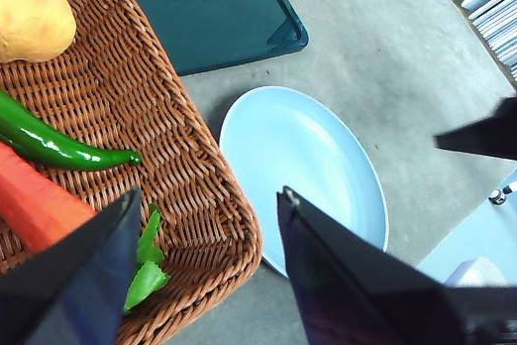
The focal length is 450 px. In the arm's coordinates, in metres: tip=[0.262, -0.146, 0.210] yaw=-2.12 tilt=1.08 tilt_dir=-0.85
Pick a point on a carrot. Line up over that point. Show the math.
Carrot: at (0, 174)
Where the gripper would land: (50, 328)
Gap right in the image ≈ -0.054 m
Gap up in the image ≈ 0.070 m
Image right, in the arm's axes = (cos(yaw), sin(yaw)) = (cos(-2.12), sin(-2.12)) = (-0.522, -0.853)
Image up, in the arm's axes = (-sin(yaw), cos(yaw)) = (0.853, -0.522)
Move = gap right · image right + gap up · image up = -0.054 · (-0.522, -0.853) + 0.070 · (0.853, -0.522) = (0.088, 0.010) m
Goal = tip + move = (0.262, -0.146) + (0.088, 0.010) = (0.350, -0.136) m
Length of the move = √(0.088² + 0.010²) = 0.089 m
Lined up already (within 0.02 m)? 0.089 ≥ 0.02, so no
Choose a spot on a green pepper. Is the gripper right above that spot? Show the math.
Green pepper: at (0, 112)
Where the gripper would land: (50, 328)
Gap right in the image ≈ -0.064 m
Gap up in the image ≈ 0.111 m
Image right, in the arm's axes = (cos(yaw), sin(yaw)) = (cos(-2.12), sin(-2.12)) = (-0.522, -0.853)
Image up, in the arm's axes = (-sin(yaw), cos(yaw)) = (0.853, -0.522)
Move = gap right · image right + gap up · image up = -0.064 · (-0.522, -0.853) + 0.111 · (0.853, -0.522) = (0.128, -0.003) m
Goal = tip + move = (0.262, -0.146) + (0.128, -0.003) = (0.390, -0.149) m
Length of the move = √(0.128² + (-0.003)²) = 0.128 m
Lined up (within 0.02 m)? 0.128 ≥ 0.02, so no
